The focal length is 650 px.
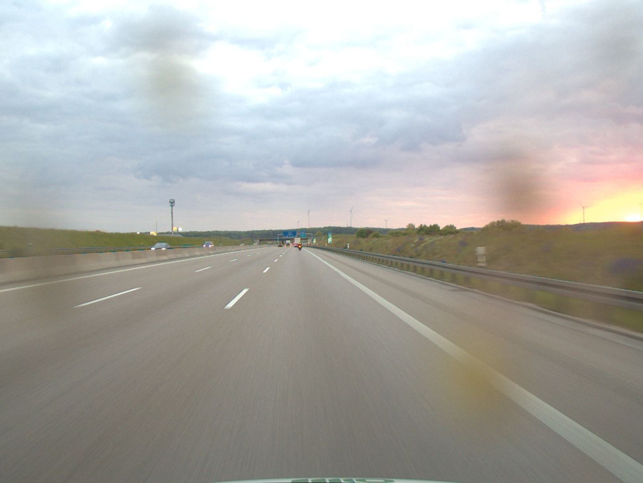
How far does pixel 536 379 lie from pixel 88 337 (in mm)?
6782

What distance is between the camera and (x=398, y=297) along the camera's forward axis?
18.2m

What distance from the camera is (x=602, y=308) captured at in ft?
43.4

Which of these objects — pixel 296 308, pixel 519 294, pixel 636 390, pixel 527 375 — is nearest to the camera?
pixel 636 390

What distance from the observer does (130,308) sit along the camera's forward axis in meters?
14.7

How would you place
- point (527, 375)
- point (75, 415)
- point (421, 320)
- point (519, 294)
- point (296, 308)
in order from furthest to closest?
point (519, 294)
point (296, 308)
point (421, 320)
point (527, 375)
point (75, 415)

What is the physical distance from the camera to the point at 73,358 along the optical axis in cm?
836

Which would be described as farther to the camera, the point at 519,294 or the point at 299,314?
the point at 519,294

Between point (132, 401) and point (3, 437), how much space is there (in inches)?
51.6

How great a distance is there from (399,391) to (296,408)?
1.24m

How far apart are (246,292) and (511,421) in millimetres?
14169

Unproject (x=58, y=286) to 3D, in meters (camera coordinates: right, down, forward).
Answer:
(-8.78, 1.44, 21.47)

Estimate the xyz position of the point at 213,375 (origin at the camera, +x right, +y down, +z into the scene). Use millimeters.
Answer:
(-1240, 1461, 7430)

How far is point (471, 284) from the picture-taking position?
22029 millimetres

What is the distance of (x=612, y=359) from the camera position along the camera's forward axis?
345 inches

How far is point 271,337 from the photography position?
10413 mm

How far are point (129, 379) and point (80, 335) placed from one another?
390 cm

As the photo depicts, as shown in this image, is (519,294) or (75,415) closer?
(75,415)

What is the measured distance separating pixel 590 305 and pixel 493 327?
12.4 feet

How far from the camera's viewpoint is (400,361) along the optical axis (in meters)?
8.41

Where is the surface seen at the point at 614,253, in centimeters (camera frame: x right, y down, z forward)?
(846, 33, 1894)

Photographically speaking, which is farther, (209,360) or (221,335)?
(221,335)

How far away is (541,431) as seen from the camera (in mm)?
5332
